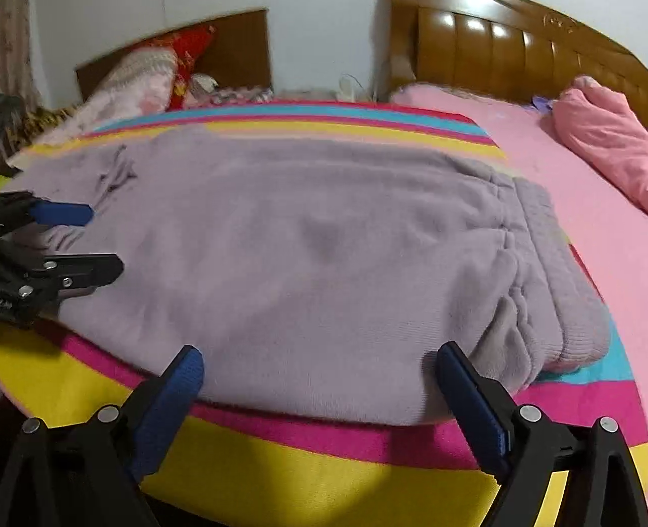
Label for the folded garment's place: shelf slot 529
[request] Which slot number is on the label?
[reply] Slot 529
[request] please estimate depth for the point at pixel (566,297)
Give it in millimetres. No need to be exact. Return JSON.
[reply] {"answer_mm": 115}
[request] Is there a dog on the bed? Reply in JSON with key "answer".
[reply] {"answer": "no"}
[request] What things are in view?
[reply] A folded grey garment, a striped cover, pink bedding, wooden headboards, a red patterned pillow and black gripper jaws.
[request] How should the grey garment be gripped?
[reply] Gently, by its edges
